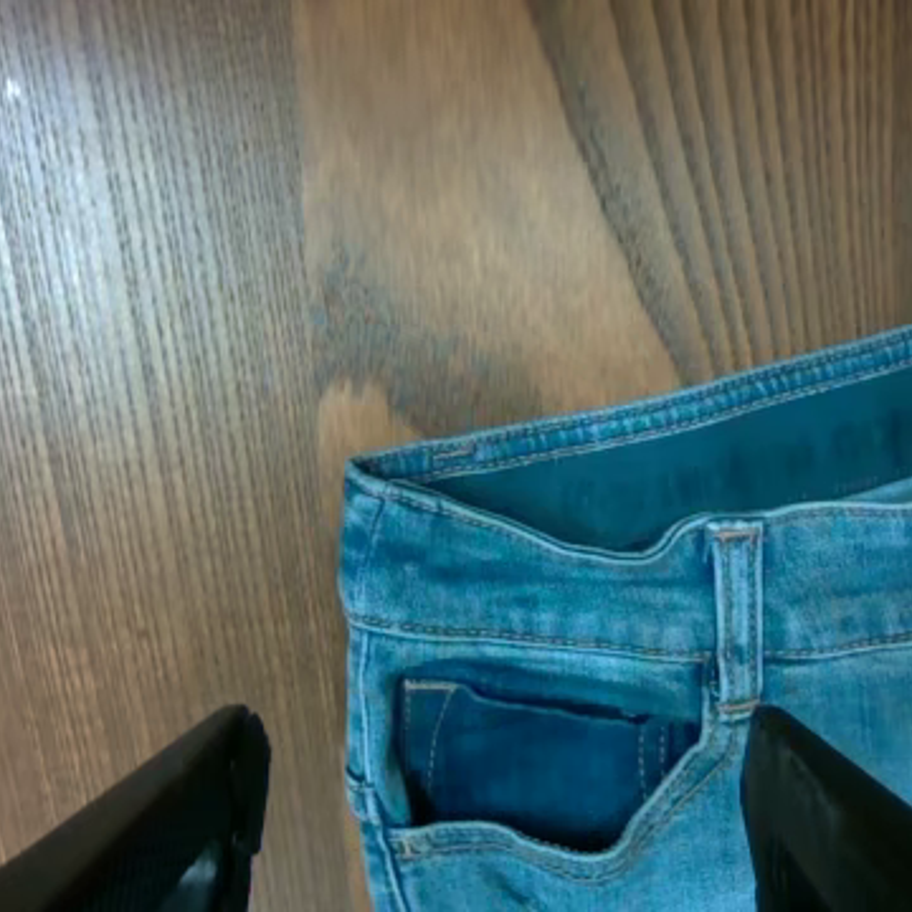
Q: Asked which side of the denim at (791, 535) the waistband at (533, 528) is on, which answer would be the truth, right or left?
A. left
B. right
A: A
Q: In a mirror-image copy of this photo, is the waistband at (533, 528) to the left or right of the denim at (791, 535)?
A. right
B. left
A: A
